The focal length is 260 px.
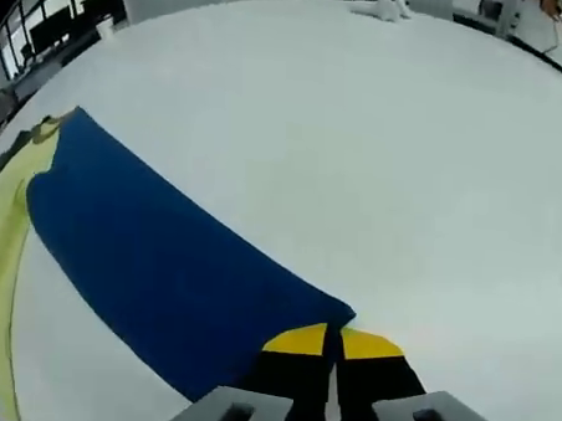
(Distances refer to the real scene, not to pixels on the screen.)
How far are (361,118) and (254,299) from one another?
18.0 centimetres

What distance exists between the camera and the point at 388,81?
0.861 feet

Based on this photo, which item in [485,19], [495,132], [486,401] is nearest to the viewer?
[486,401]

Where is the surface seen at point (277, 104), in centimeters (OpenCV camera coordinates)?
(-0.6, -10.1, 24.0)

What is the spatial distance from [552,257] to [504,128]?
0.169m

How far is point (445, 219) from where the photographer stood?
15.3 cm

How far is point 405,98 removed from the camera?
23.9cm

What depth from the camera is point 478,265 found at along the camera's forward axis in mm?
130

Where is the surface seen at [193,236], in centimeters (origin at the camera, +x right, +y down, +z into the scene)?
(-5.2, 1.5, 15.0)

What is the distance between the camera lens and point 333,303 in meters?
0.125

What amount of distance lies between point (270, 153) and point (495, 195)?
18.5 cm

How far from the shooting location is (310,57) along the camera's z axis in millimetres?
308

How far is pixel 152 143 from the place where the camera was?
0.738 feet

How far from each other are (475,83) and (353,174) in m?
0.289

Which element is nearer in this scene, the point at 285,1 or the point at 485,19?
the point at 285,1

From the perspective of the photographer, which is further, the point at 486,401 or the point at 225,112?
the point at 225,112

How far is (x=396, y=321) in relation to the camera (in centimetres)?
12.1

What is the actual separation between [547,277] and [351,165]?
7.03 inches

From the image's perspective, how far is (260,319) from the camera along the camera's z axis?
12.1 centimetres

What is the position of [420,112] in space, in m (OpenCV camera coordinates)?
(0.137, -0.100, 0.224)

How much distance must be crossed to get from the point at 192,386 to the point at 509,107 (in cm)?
44.2

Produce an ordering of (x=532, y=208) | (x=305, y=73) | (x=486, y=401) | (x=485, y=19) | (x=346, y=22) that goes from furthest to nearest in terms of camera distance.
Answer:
(x=485, y=19), (x=346, y=22), (x=305, y=73), (x=532, y=208), (x=486, y=401)

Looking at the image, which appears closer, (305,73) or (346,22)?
(305,73)
